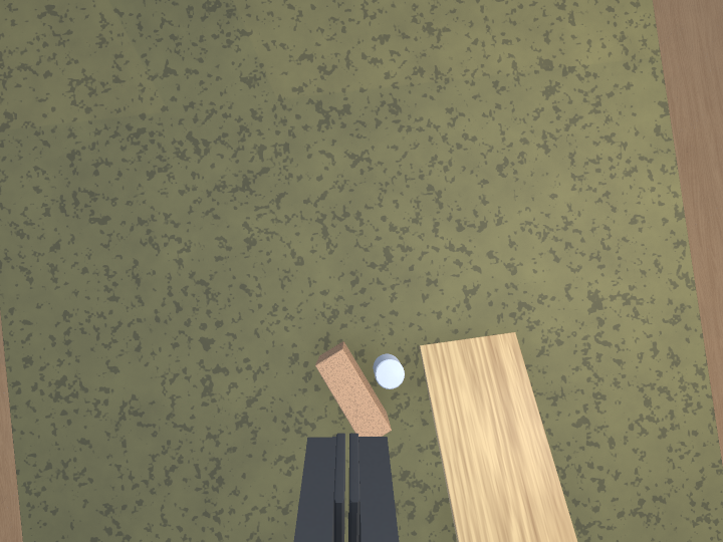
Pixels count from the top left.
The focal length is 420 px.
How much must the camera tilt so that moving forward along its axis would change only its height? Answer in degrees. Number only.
2

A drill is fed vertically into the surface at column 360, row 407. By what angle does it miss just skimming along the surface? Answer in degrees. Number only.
90

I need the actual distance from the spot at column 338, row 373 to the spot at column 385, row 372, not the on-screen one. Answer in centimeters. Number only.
5.2

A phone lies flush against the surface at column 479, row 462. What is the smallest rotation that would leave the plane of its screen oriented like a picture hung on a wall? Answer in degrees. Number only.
67

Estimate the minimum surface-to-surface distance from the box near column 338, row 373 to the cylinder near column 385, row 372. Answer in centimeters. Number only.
1.1

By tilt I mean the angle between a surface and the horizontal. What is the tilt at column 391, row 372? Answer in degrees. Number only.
0

